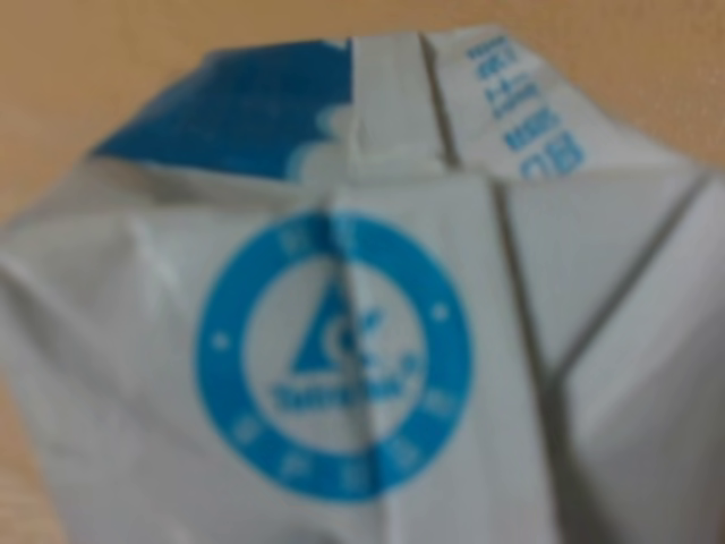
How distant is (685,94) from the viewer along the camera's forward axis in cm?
20.1

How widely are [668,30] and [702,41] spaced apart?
1.0 centimetres

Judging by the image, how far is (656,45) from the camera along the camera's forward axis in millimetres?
202

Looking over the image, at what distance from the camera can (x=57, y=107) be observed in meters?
0.24

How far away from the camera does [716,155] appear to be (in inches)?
7.85

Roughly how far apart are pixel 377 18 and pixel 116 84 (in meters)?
0.09

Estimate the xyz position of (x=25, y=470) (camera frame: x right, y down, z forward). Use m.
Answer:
(-0.122, 0.071, 0.251)

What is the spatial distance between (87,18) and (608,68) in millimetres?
173

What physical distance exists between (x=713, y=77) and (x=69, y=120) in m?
0.21

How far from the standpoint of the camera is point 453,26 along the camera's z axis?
21.4 centimetres

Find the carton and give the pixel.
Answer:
[341,341]

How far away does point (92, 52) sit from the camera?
0.780 ft

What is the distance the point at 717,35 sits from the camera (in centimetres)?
19.9

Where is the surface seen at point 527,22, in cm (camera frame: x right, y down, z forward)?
(5.1, -7.7, 21.0)

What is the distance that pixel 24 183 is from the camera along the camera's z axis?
245 mm
